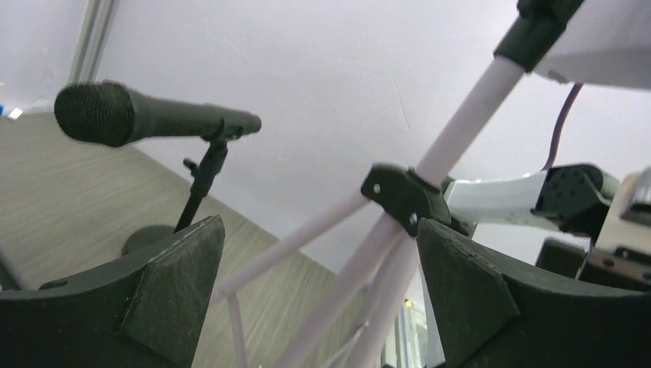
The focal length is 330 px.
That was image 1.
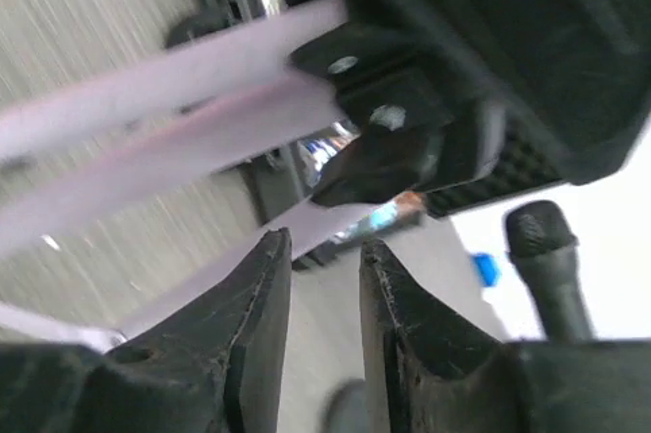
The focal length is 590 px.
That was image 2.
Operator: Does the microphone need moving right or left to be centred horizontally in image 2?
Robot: left
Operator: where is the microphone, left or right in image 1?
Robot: left
